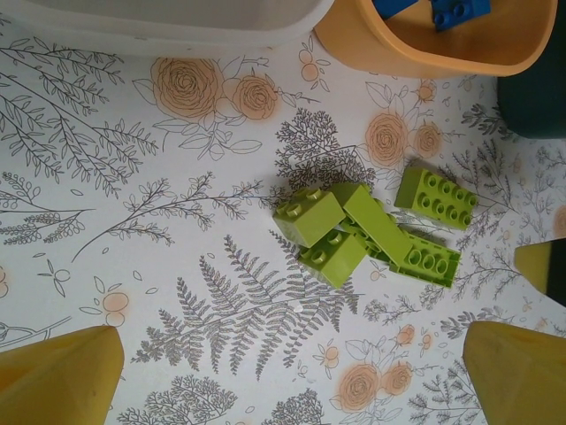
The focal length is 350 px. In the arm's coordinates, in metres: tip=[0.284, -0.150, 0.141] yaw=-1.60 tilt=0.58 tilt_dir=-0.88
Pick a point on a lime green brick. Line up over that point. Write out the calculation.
Lime green brick: pixel (425, 194)
Where the gripper would land: (197, 256)
Gap right in the image ≈ 0.163 m
Gap up in the image ≈ 0.034 m
Image right, in the arm's axes = (cos(yaw), sin(yaw)) = (cos(-1.60), sin(-1.60)) = (-0.029, -1.000)
Image up, in the arm's axes = (-sin(yaw), cos(yaw)) = (1.000, -0.029)
Move = gap right * image right + gap up * image up = 0.163 * (-0.029, -1.000) + 0.034 * (1.000, -0.029) = (0.029, -0.164) m
Goal = tip + move = (0.284, -0.150) + (0.029, -0.164) = (0.313, -0.314) m
Length of the move = sqrt(0.029^2 + (-0.164)^2) = 0.167 m
Already lined up (within 0.02 m)? 0.167 >= 0.02, so no
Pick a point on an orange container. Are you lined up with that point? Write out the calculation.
Orange container: pixel (500, 43)
Where the gripper would land: (197, 256)
Gap right in the image ≈ 0.205 m
Gap up in the image ≈ 0.139 m
Image right, in the arm's axes = (cos(yaw), sin(yaw)) = (cos(-1.60), sin(-1.60)) = (-0.029, -1.000)
Image up, in the arm's axes = (-sin(yaw), cos(yaw)) = (1.000, -0.029)
Move = gap right * image right + gap up * image up = 0.205 * (-0.029, -1.000) + 0.139 * (1.000, -0.029) = (0.133, -0.209) m
Goal = tip + move = (0.284, -0.150) + (0.133, -0.209) = (0.417, -0.359) m
Length of the move = sqrt(0.133^2 + (-0.209)^2) = 0.248 m
Lined up (within 0.02 m)? 0.248 >= 0.02, so no
